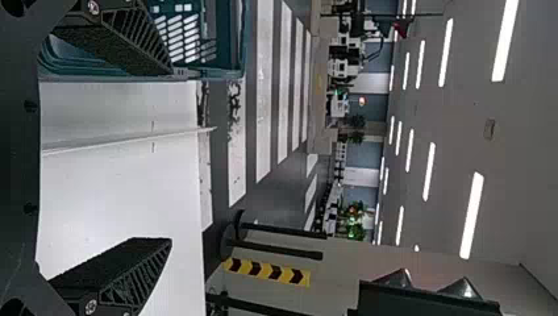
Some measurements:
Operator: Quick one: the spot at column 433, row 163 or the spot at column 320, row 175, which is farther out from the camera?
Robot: The spot at column 320, row 175.
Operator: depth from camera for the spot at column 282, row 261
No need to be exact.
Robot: 9 ft.
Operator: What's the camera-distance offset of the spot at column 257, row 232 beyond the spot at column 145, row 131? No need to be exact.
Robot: 9 ft.
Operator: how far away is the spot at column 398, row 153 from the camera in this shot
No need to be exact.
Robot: 34 ft.
